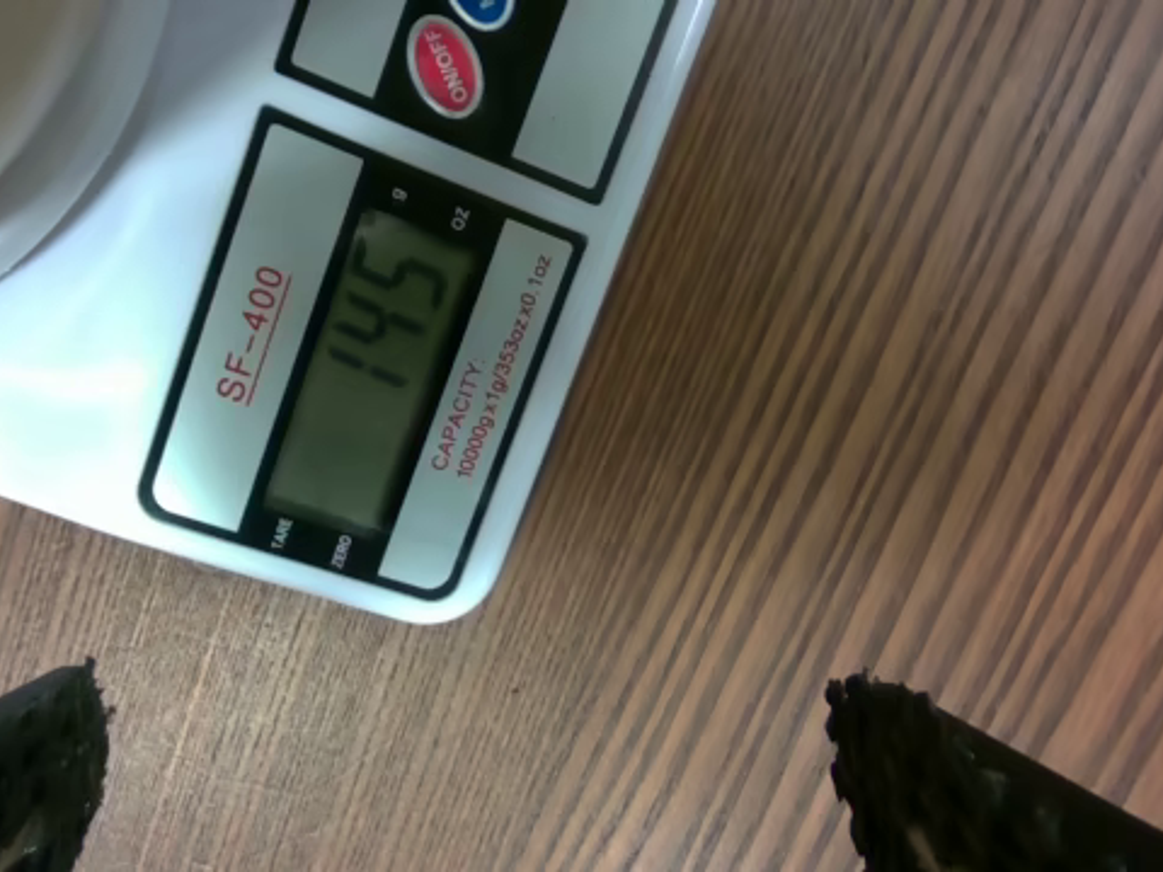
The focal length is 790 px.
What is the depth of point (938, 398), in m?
0.154
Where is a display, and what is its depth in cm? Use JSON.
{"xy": [367, 400], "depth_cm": 13.1}
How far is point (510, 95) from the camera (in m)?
0.126
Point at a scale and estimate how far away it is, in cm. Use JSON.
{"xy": [253, 379], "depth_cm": 12.7}
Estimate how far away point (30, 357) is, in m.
0.123
